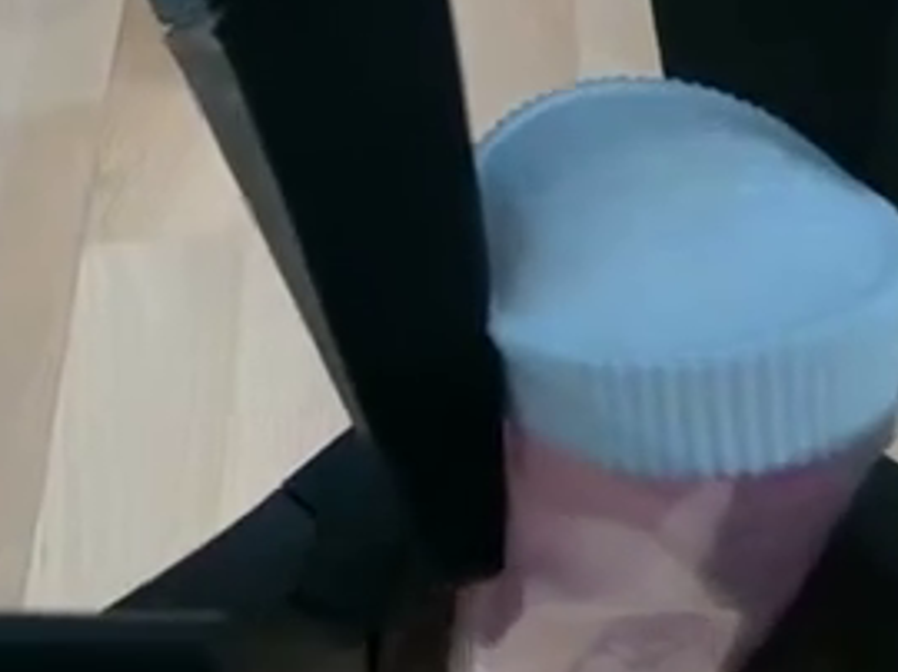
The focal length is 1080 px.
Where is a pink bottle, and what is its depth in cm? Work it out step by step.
Position in the image: (710, 264)
Edge pixels: (510, 431), (886, 445)
Size in the image = √((886 - 510)² + (445 - 431)²) = 376 px
Actual size ≈ 2.1 cm
Distance from the camera = focal length · actual size / size in the image = 1080 · 2.1 / 376 = 6.0 cm
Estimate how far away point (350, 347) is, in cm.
5.6
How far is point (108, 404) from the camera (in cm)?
27.6
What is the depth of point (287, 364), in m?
0.272
